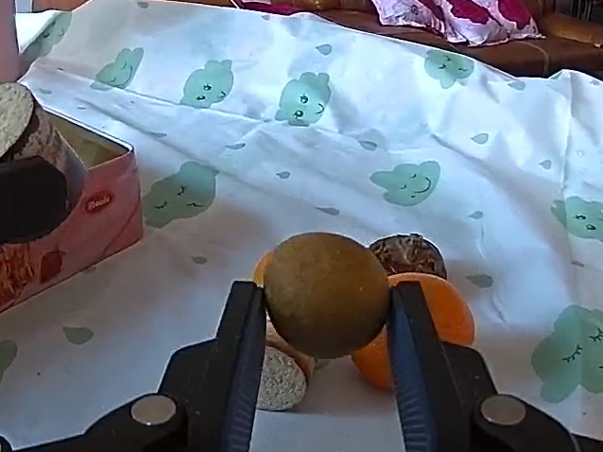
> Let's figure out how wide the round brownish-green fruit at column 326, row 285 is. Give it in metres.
Around 0.024 m
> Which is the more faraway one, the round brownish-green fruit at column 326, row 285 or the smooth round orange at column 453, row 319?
The smooth round orange
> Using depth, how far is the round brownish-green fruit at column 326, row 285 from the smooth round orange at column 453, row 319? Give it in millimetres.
Around 105 mm
